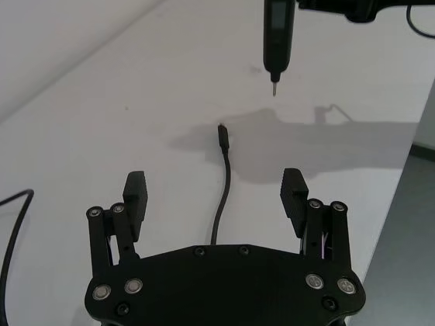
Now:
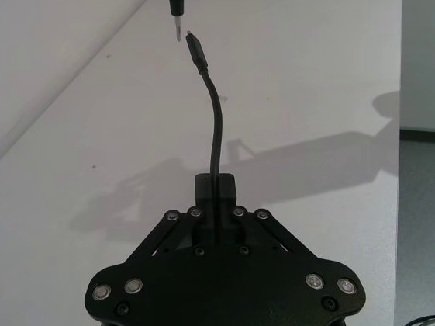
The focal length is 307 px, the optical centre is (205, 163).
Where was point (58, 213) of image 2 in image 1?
[90, 141]
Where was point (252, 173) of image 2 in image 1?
[270, 138]
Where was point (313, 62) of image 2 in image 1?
[355, 50]
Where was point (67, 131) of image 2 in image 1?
[110, 74]
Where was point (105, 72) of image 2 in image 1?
[154, 28]
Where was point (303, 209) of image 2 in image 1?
[309, 177]
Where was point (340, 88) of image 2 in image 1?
[374, 78]
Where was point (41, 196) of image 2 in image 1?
[78, 125]
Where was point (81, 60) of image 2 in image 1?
[134, 14]
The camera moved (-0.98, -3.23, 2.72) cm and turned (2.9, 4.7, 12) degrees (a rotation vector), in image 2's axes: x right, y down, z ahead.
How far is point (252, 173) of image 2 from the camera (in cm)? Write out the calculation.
In image 1: (270, 138)
Lens distortion: small
Without the rotation = (270, 138) rotated by (-2.9, -4.7, -12) degrees = (239, 144)
Disparity in y = 144 − 173 = -29 px
Pixels from centre = 144 − 163 = -19 px
Depth = (focal length × move down − pixels from centre × move ahead) / disparity = (307 × (-3.23) − (-19) × 2.72) / (-29) = (-991.61 − (-51.68)) / (-29) = -939.93 / (-29) = 32.4 cm
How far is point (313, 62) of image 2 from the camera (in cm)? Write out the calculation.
In image 1: (355, 50)
Lens distortion: small
Without the rotation = (355, 50) rotated by (-2.9, -4.7, -12) degrees = (299, 46)
Disparity in y = 46 − 62 = -16 px
Pixels from centre = 46 − 163 = -117 px
Depth = (focal length × move down − pixels from centre × move ahead) / disparity = (307 × (-3.23) − (-117) × 2.72) / (-16) = (-991.61 − (-318.24)) / (-16) = -673.37 / (-16) = 42.1 cm
